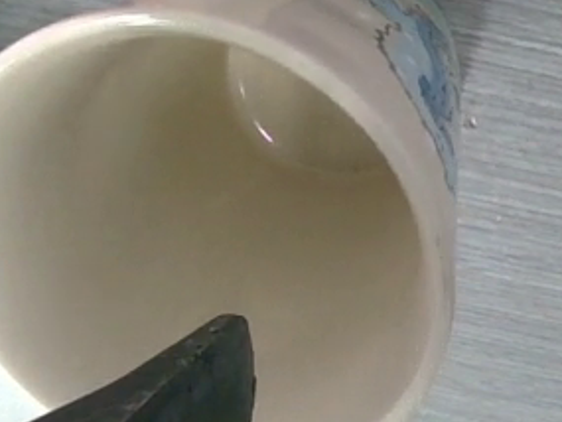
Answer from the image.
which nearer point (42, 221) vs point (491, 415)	point (42, 221)
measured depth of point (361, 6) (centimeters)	16.9
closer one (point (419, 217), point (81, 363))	point (419, 217)
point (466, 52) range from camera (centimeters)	26.2
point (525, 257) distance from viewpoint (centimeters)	28.5
